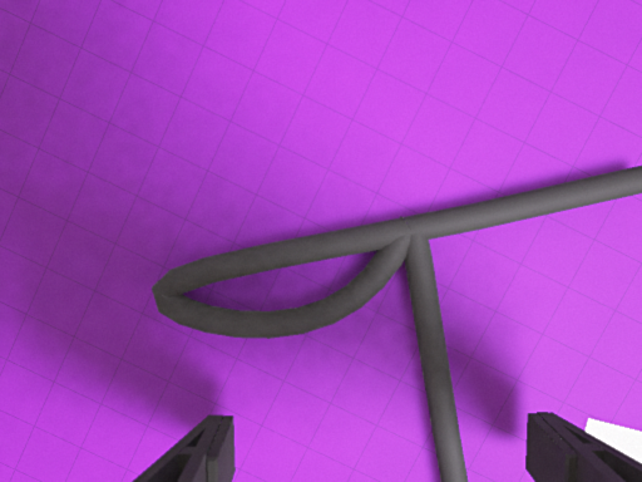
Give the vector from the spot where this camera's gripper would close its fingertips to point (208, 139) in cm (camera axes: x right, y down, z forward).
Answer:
(-4.0, -7.0, 0.3)

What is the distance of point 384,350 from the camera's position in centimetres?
11.8

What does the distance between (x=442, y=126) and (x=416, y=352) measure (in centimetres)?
5.5

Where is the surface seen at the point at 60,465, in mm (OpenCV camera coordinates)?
(-66, 57, 122)

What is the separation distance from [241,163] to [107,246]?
0.039 m

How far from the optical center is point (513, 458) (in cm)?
12.0

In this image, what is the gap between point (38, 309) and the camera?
0.389ft

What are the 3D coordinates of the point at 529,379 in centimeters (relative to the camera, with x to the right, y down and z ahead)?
(5.2, 3.4, 11.8)

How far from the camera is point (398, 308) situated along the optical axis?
117mm

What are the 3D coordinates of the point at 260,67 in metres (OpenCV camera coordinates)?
(-0.014, -0.041, 0.112)

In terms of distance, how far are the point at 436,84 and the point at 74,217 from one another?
92 millimetres

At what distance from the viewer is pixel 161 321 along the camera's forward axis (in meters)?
0.118

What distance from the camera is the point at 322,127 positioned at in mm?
113

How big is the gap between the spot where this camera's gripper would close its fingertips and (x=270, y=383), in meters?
0.030

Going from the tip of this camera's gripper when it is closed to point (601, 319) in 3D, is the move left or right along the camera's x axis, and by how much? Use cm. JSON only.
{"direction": "right", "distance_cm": 5.4}

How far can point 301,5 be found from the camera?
0.364 feet

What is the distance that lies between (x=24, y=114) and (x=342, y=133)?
76 mm

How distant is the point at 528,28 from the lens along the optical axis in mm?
110

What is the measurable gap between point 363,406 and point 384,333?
19mm

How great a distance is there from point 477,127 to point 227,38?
0.062 m

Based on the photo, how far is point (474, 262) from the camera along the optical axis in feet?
0.380
